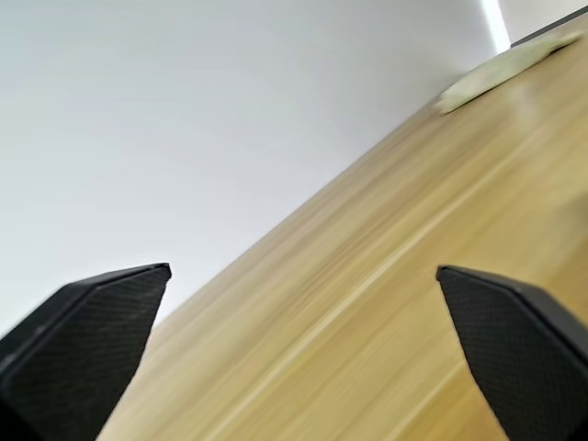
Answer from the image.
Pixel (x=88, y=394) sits 61 millimeters from the camera.
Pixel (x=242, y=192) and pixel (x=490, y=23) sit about 817 millimeters from each other.
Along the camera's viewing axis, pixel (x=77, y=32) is 498 millimeters out.
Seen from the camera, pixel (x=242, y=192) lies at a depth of 641 millimeters.
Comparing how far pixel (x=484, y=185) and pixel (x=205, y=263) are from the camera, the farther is pixel (x=205, y=263).
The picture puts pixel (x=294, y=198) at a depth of 684 millimeters.
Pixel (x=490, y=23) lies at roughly 749 millimeters from the camera.
